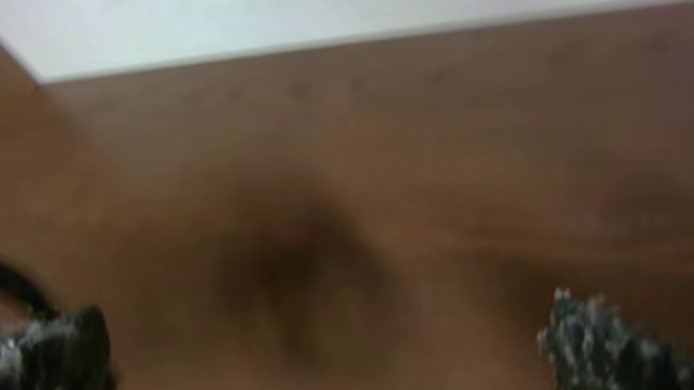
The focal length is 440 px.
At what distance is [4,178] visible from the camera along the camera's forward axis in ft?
2.38

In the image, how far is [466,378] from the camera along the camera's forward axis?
333 mm

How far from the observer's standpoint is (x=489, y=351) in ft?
1.11

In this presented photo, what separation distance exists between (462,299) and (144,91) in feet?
2.17

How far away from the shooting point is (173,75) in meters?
0.77

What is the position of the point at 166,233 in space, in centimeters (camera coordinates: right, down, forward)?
(-21.9, 4.6, 52.1)

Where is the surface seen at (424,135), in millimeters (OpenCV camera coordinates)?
(86, -67, 499)

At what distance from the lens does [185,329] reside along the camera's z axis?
42.9 centimetres

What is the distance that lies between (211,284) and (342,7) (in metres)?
0.42

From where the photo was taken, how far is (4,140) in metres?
0.82

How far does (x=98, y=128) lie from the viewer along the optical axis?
2.399 feet

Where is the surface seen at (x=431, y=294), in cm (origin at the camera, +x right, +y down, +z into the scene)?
(7.1, 8.4, 38.1)

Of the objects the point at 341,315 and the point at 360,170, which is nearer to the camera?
the point at 341,315

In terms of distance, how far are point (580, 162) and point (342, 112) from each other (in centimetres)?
27.6

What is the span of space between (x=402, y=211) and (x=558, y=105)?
200mm

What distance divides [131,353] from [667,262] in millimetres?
476

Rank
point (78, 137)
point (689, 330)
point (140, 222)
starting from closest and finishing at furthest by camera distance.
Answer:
point (689, 330) < point (140, 222) < point (78, 137)

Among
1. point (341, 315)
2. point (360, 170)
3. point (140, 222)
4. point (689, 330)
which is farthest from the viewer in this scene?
point (140, 222)

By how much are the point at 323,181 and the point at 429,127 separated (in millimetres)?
134

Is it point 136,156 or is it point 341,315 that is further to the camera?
point 136,156

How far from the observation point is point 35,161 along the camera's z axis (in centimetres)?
73.0

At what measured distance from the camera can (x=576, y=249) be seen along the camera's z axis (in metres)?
0.37

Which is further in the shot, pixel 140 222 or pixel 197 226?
pixel 140 222
